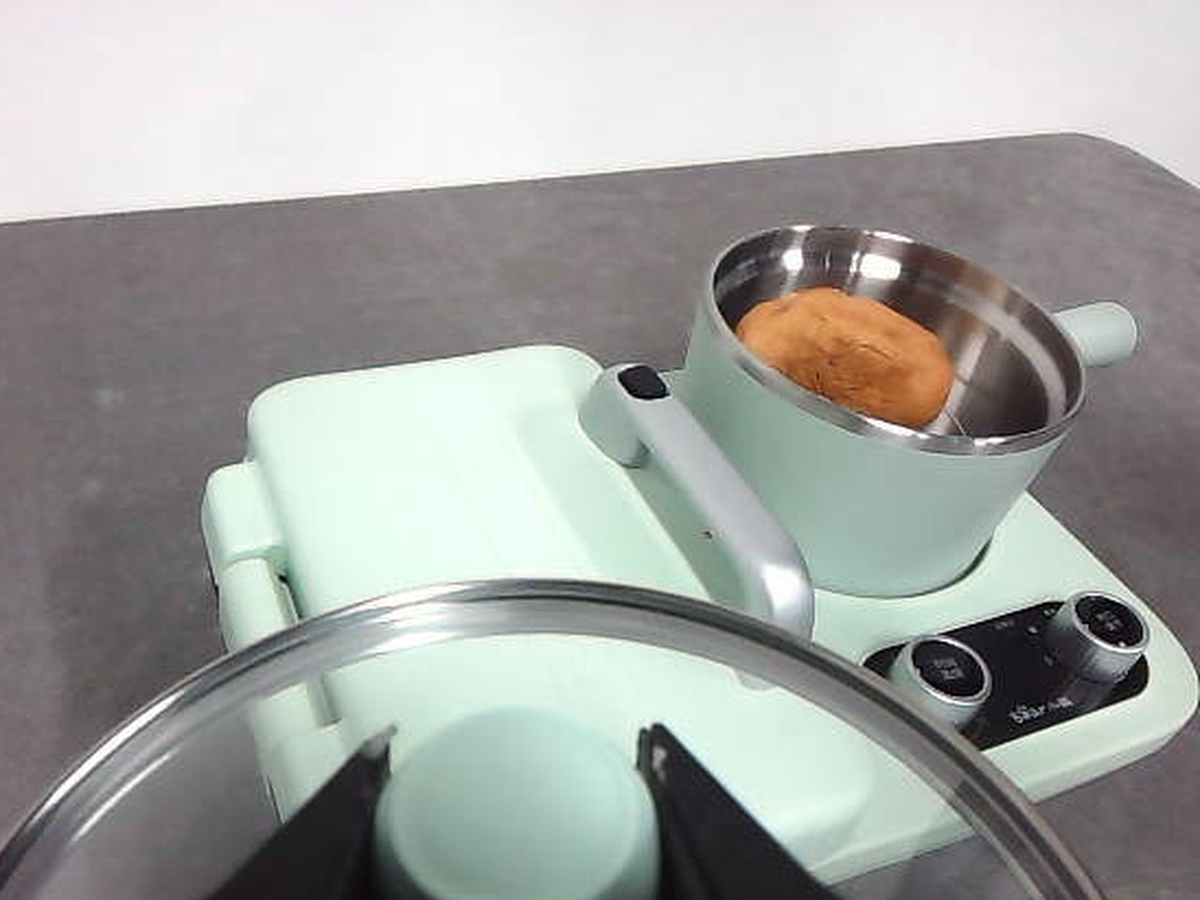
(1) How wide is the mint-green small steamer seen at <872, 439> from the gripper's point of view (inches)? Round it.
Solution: 6 inches
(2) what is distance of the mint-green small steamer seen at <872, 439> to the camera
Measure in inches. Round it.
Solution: 14 inches
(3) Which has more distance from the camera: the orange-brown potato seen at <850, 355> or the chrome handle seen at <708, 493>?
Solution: the orange-brown potato
